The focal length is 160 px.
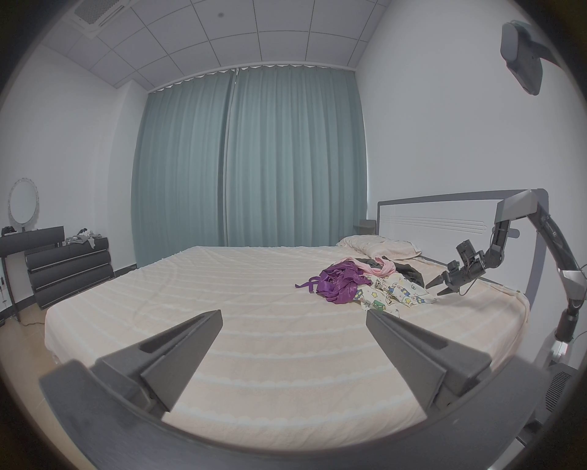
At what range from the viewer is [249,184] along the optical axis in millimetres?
1744

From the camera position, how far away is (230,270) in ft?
2.854

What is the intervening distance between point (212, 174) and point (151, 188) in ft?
3.227

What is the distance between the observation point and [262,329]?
0.394 m

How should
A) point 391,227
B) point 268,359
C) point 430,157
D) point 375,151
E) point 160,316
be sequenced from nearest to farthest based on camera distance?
1. point 268,359
2. point 160,316
3. point 430,157
4. point 391,227
5. point 375,151

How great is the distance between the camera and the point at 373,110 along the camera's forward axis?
1434 mm

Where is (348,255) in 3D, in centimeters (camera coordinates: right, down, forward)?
(42.3, 15.1, 115.8)

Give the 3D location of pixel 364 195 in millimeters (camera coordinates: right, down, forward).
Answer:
(903, -505, 1869)

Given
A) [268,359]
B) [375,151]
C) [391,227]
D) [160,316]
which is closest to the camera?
[268,359]

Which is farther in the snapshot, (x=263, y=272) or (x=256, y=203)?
(x=256, y=203)

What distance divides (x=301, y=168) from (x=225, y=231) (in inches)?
45.72

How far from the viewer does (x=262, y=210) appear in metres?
1.784

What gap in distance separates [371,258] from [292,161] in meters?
1.351

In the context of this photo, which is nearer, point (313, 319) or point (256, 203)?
point (313, 319)

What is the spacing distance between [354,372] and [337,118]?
91.73 inches

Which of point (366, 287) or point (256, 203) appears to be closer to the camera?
point (366, 287)

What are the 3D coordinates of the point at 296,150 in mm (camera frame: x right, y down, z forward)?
(47, -985, 1723)

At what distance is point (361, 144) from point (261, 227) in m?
1.625

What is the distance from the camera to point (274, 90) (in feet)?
5.298

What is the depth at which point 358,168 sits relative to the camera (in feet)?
5.954

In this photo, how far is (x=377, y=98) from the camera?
4.283 ft

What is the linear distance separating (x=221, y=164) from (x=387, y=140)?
1846 mm

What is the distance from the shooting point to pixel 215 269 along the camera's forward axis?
0.860 metres
